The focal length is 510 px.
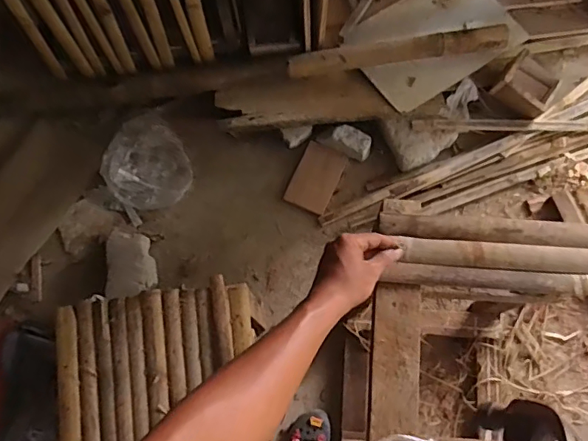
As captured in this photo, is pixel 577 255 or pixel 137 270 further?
pixel 137 270

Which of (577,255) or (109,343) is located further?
(109,343)

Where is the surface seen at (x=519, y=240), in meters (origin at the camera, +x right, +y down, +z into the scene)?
(0.300, 0.027, 0.656)

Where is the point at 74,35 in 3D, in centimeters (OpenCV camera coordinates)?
(-56.3, -47.7, 138.2)

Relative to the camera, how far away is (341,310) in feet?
1.80

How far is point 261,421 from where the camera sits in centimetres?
40.3

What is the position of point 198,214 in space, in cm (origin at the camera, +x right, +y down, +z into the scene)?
(-27.5, -1.4, 152.0)

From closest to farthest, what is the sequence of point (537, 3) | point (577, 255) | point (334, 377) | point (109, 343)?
point (577, 255)
point (109, 343)
point (334, 377)
point (537, 3)

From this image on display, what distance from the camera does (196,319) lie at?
101.6 centimetres

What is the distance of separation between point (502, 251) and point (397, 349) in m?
0.19

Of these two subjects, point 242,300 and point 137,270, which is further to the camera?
point 137,270

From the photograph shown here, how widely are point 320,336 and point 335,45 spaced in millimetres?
1179

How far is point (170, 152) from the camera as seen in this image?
1.52 m

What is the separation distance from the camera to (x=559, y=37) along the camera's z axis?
155.9 centimetres

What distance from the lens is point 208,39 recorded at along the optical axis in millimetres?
1425

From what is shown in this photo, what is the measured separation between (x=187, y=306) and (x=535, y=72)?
3.820 feet

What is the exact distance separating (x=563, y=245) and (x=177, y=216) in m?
1.10

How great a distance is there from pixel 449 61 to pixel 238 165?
27.54 inches

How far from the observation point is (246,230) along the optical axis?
1.51 metres

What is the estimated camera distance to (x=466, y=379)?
130.1 cm

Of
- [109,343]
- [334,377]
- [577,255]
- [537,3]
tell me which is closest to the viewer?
[577,255]

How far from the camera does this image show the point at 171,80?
1501 mm

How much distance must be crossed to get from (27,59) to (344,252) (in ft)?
4.31
